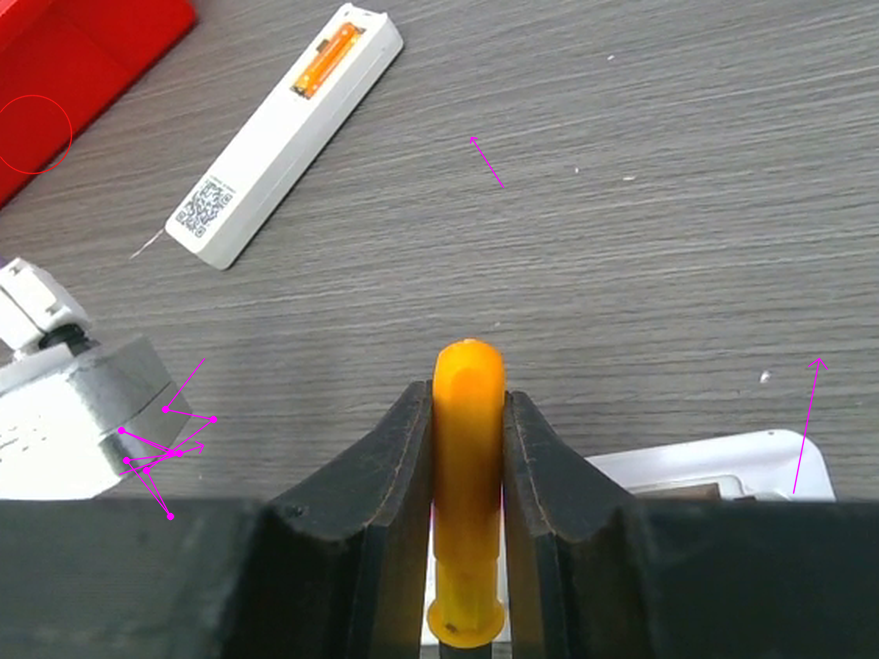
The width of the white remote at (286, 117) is 3.7 cm.
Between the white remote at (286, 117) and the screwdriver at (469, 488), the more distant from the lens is the white remote.
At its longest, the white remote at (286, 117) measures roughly 14.7 cm.
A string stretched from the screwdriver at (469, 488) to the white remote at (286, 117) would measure 22.9 cm.
